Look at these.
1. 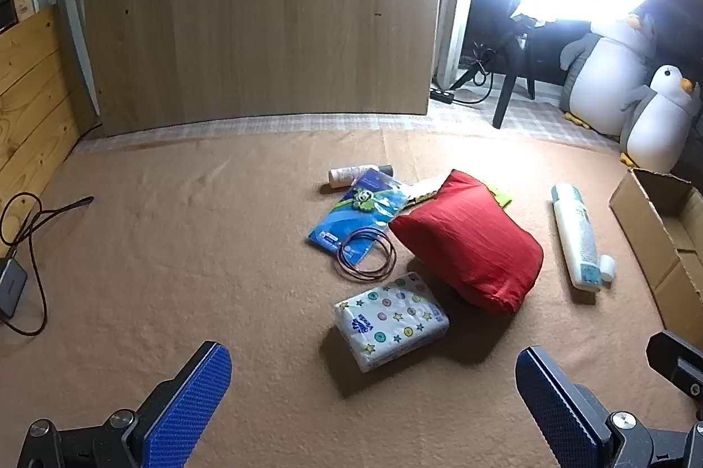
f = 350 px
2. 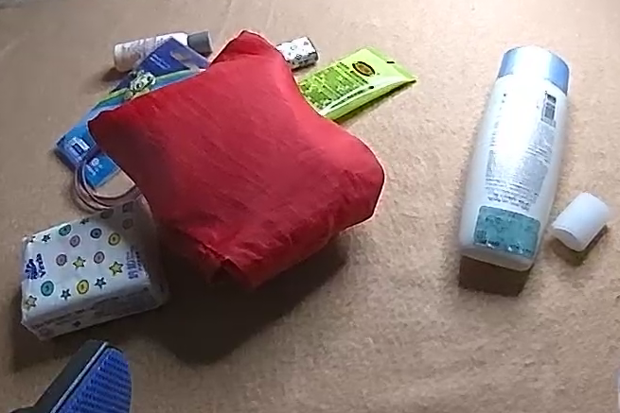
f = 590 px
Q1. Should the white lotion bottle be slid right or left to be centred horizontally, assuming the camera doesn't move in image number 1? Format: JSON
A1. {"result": "left"}

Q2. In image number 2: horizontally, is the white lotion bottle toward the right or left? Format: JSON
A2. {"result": "right"}

